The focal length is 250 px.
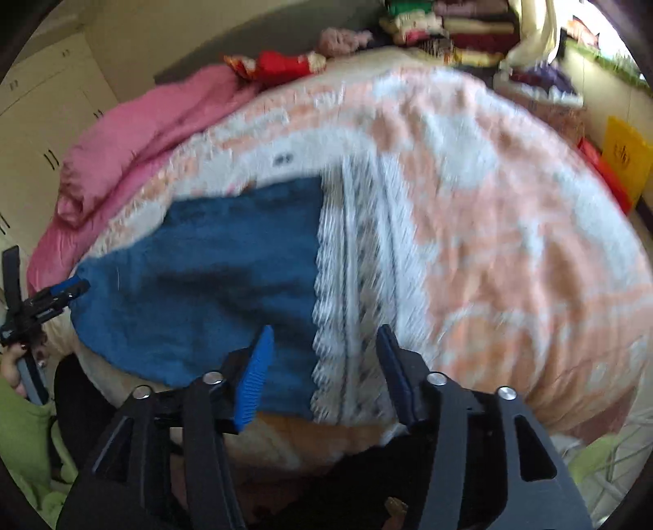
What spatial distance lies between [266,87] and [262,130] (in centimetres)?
74.5

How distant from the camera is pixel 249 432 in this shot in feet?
0.51

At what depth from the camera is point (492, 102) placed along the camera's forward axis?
28.0 centimetres

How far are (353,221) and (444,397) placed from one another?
5.88 inches

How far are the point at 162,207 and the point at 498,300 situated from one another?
1.623 ft

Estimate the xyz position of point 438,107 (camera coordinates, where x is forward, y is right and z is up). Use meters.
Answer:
(0.293, 0.174, 0.243)

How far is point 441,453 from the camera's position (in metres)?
0.04

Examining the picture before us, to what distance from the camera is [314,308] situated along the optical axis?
162mm

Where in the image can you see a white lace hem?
(350, 294)

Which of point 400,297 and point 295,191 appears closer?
point 400,297

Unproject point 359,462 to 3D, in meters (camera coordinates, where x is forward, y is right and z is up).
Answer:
(0.135, 0.025, -0.135)

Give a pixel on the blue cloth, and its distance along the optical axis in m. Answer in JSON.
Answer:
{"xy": [212, 285], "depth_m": 0.205}

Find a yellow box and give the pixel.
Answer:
(624,159)

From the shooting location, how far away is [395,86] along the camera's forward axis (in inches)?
16.91

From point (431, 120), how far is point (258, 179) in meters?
0.24

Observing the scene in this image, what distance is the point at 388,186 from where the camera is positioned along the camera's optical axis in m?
0.19

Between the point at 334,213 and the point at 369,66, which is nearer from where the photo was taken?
the point at 334,213

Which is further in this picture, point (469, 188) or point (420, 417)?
point (469, 188)

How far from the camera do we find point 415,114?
0.943 ft

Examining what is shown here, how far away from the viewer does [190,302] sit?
0.676 ft
